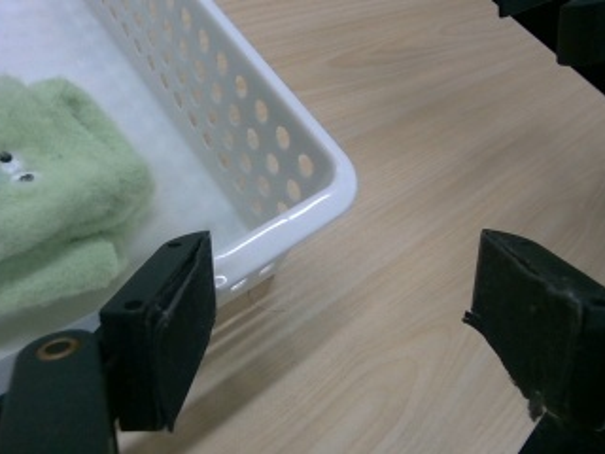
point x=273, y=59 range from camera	0.294 m
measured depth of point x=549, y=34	0.448 m
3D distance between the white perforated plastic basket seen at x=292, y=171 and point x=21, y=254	0.100 m
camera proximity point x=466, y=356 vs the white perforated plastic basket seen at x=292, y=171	the white perforated plastic basket seen at x=292, y=171
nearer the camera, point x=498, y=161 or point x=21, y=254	point x=21, y=254
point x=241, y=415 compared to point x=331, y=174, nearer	point x=331, y=174
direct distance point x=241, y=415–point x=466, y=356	0.120 m
